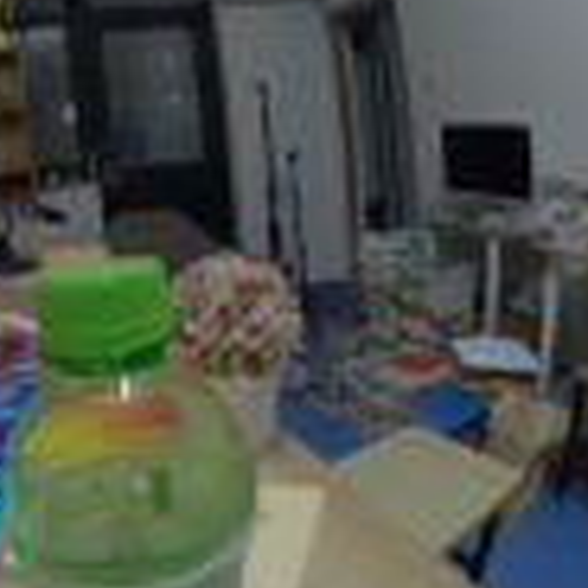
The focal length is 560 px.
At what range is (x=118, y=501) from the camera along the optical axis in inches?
4.06

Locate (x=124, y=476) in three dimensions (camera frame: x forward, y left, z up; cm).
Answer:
(10.5, 3.4, -3.7)

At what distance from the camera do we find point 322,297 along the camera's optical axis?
12.473 feet

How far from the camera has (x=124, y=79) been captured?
10.603 ft

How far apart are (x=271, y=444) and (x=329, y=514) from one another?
0.12 metres

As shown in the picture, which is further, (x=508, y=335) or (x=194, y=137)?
(x=194, y=137)

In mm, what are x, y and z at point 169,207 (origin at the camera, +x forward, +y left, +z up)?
(3517, 774, 570)

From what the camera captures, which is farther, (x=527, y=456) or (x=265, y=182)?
(x=265, y=182)

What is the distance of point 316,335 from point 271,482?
2.73 metres

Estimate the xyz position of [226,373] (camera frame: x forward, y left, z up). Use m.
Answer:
(0.440, 0.053, -0.063)

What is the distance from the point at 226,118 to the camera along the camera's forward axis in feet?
11.76

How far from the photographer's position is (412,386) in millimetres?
1852

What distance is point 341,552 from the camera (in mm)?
337

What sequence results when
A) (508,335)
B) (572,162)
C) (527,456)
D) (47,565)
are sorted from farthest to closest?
(508,335), (572,162), (527,456), (47,565)

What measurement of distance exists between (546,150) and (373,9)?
68.03 inches

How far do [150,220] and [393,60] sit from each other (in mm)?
1927

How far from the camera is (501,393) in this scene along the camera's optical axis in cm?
185.2

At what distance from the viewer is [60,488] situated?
103 millimetres

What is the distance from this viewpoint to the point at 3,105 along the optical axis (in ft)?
8.82

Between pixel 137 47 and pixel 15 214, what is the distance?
4.406ft

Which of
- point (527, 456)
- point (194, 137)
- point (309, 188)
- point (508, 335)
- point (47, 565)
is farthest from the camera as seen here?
point (309, 188)
